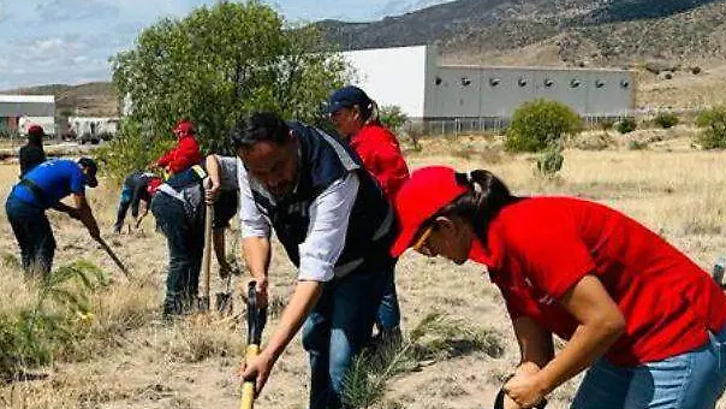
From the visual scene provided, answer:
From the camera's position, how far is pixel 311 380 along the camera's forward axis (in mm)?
4694

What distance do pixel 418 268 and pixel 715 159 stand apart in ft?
61.7

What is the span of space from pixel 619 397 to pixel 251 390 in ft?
4.43

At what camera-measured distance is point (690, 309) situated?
283 centimetres

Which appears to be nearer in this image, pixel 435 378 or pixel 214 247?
pixel 435 378

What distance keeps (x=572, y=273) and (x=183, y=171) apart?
596cm

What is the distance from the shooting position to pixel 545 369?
272 centimetres

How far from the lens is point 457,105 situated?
7564 cm

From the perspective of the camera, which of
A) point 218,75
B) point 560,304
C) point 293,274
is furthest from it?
point 218,75

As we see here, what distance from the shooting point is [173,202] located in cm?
793

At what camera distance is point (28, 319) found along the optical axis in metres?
6.61

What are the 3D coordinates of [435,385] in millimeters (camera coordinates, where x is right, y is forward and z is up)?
(450, 6471, -1123)

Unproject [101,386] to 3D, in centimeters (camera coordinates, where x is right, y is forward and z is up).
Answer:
(-158, 621, -110)

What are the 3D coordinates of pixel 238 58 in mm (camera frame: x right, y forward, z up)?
(-2074, 17537, 2415)

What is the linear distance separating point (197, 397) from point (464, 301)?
3.57 meters

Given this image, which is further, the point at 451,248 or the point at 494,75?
the point at 494,75

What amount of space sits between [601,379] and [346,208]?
1.34m

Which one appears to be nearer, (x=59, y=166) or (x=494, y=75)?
(x=59, y=166)

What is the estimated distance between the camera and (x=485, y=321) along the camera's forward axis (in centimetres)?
836

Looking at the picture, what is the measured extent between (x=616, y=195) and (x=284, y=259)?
838 cm

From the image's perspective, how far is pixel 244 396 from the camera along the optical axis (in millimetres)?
3757

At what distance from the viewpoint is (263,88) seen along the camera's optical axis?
17.6 metres

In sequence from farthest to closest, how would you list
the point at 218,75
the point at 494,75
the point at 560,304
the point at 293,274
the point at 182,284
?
the point at 494,75 > the point at 218,75 > the point at 293,274 > the point at 182,284 > the point at 560,304
